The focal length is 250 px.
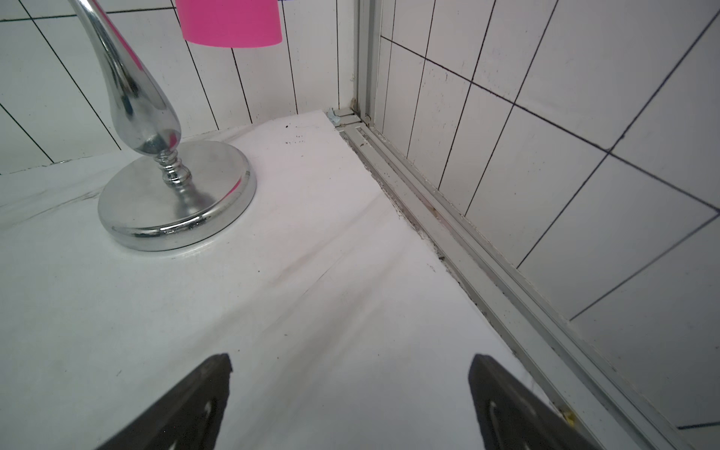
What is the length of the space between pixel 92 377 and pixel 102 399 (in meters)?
0.018

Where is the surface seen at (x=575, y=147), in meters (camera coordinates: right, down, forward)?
(0.177, -0.057, 0.197)

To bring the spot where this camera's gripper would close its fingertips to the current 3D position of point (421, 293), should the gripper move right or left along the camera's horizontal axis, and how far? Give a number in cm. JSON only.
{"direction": "right", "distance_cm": 5.6}

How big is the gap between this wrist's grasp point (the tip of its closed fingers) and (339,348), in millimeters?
87

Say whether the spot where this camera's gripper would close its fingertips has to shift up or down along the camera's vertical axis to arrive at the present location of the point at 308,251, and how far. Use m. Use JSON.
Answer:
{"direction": "up", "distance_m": 0.028}

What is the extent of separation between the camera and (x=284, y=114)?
0.416 metres

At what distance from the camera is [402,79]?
14.11 inches

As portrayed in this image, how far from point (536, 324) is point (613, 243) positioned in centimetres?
8.1

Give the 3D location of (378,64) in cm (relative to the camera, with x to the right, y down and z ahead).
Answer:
(4.4, -23.6, 39.5)

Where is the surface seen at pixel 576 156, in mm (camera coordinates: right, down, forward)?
(178, -51, 198)

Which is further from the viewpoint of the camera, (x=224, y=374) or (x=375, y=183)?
(x=375, y=183)

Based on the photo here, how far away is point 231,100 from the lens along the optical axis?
0.375 metres

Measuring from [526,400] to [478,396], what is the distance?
3.5cm

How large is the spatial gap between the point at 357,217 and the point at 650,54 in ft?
0.731

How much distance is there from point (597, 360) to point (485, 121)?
0.222 meters

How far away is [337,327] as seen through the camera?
18.6 centimetres

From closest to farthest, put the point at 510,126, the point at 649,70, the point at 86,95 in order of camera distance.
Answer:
the point at 649,70 < the point at 510,126 < the point at 86,95

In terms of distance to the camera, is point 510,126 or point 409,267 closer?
point 409,267

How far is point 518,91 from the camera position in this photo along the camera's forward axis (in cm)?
22.5

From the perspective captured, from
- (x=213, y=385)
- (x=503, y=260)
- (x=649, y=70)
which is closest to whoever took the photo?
(x=213, y=385)

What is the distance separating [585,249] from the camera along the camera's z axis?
0.683 ft

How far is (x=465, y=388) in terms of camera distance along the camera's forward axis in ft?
0.524

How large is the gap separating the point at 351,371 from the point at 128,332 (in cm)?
16.5

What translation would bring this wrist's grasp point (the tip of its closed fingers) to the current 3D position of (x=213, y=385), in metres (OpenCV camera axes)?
(-0.047, -0.001, -0.011)

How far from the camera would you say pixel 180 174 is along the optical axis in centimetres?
25.8

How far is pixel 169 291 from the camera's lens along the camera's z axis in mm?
206
